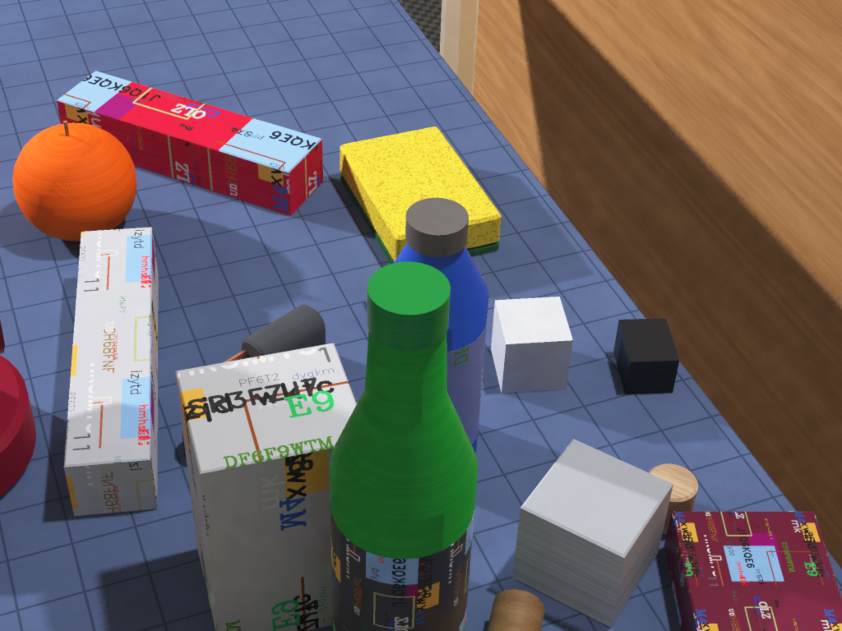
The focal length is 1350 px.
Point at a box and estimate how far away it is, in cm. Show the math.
Position in the image: (114, 375)
Opposite edges: (71, 371), (157, 371)
Apparent span = 157 - 71 = 86 px
Real span ≈ 4.6 cm
Distance = focal length * real span / apparent span = 1350 * 4.6 / 86 = 72.2 cm
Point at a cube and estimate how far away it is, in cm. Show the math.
Position in the image: (531, 344)
Opposite edges: (529, 298), (534, 391)
Apparent span = sqrt((534 - 529)^2 + (391 - 298)^2) = 93 px
Real span ≈ 5.4 cm
Distance = focal length * real span / apparent span = 1350 * 5.4 / 93 = 78.4 cm
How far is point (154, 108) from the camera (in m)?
0.929
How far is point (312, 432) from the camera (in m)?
0.577
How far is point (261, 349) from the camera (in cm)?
75.1
